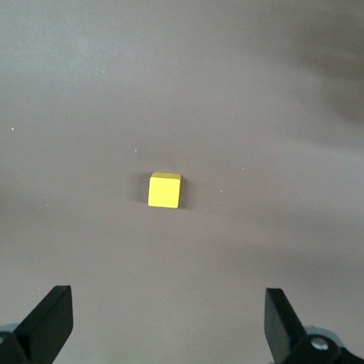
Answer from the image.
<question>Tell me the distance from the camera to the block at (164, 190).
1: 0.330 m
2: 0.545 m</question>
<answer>2</answer>
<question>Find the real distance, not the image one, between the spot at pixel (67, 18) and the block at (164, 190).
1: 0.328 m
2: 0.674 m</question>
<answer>1</answer>
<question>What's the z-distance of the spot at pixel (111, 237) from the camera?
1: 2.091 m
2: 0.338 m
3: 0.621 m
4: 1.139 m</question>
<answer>3</answer>
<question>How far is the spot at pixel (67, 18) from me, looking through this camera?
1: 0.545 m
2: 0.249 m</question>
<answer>1</answer>
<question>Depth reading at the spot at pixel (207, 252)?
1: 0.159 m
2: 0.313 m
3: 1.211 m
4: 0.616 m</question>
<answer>4</answer>
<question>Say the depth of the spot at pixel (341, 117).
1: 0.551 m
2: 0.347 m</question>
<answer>1</answer>
